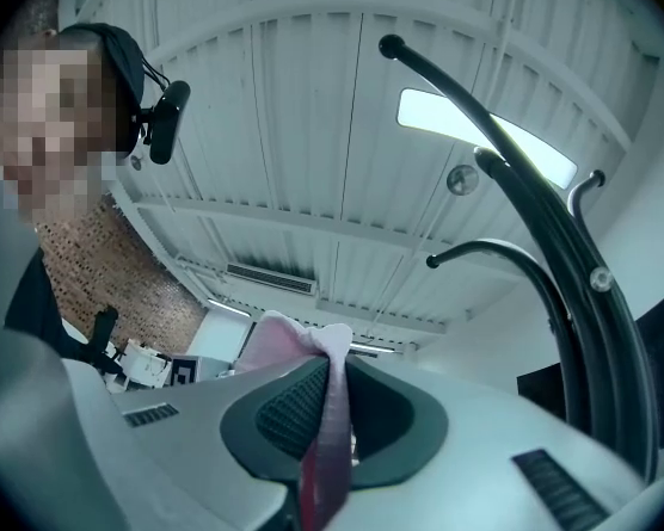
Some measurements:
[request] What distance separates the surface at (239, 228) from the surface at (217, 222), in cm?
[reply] It's about 37.0cm.
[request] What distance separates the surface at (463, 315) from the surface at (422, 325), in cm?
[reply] It's about 75.7cm.
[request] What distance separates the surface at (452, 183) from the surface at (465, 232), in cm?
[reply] It's about 82.9cm.
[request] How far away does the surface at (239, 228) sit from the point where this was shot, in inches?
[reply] That's 88.2in.
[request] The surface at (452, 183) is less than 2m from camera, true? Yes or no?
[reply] Yes.
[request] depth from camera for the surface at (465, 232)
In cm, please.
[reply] Roughly 145.1cm.
